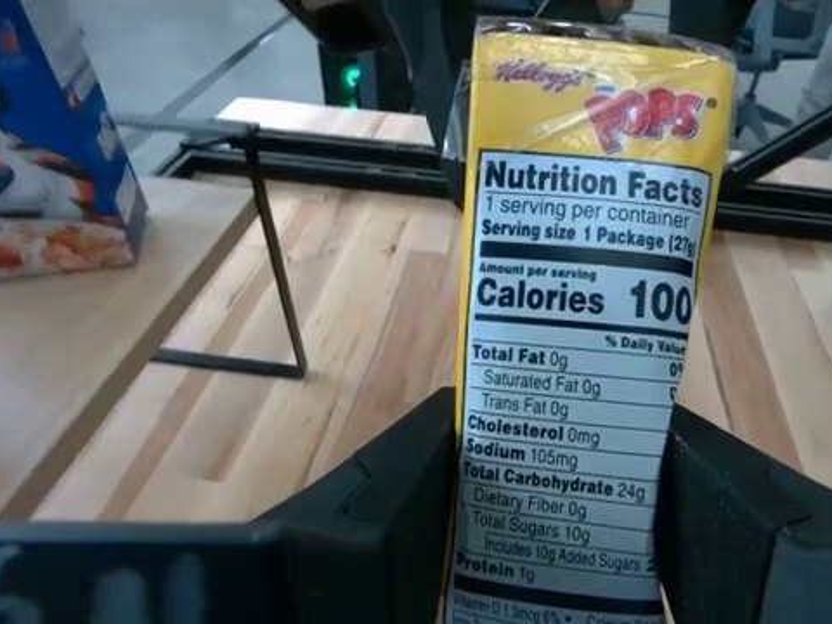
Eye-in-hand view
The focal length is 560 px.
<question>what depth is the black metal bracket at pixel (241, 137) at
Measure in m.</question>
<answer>~0.271 m</answer>
